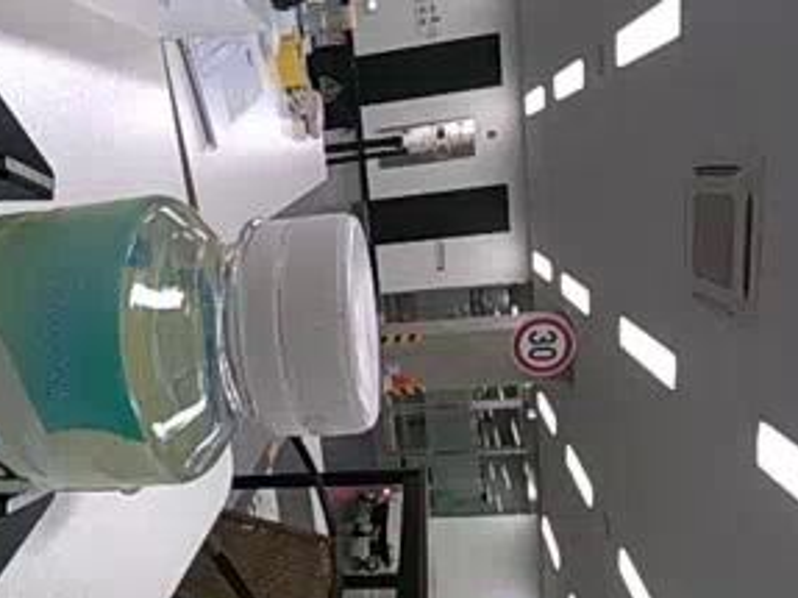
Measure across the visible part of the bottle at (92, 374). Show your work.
True size ≈ 6.3 cm
Edges: (84, 207), (98, 487)
Size in pixels = √((98 - 84)² + (487 - 207)²) = 280 px
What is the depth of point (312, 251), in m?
0.13
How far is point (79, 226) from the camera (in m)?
0.13
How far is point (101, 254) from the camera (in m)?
0.12
